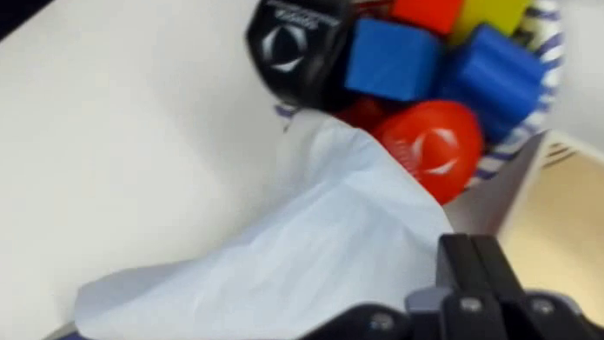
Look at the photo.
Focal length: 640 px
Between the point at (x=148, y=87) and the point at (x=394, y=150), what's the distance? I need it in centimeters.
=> about 17.1 centimeters
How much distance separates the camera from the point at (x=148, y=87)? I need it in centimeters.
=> about 38.2 centimeters
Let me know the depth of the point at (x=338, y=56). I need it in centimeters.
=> about 28.5 centimeters
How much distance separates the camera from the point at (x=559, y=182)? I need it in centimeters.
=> about 33.3 centimeters
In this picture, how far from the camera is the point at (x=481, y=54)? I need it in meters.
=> about 0.292 meters
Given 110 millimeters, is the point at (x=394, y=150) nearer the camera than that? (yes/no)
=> no
